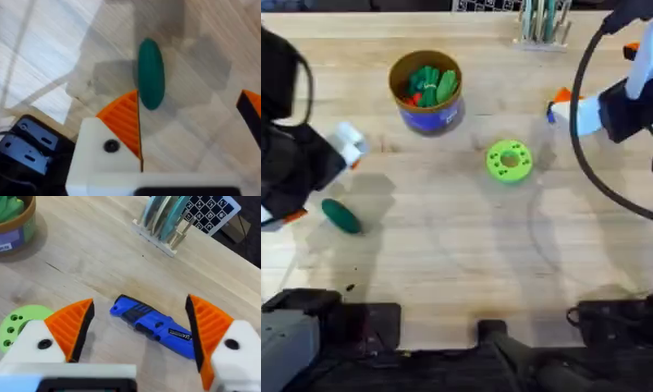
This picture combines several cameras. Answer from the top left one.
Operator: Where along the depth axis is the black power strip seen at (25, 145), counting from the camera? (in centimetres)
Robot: It's about 29.3 cm away.
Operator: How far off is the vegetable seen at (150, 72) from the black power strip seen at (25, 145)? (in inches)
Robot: Close to 7.7 in.
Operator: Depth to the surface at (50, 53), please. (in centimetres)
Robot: Its depth is about 26.7 cm.
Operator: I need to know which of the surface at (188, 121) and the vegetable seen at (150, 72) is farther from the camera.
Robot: The surface at (188, 121) sits farther back.
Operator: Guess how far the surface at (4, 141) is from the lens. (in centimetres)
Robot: 29.0 cm from the camera.
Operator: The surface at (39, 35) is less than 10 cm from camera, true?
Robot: No
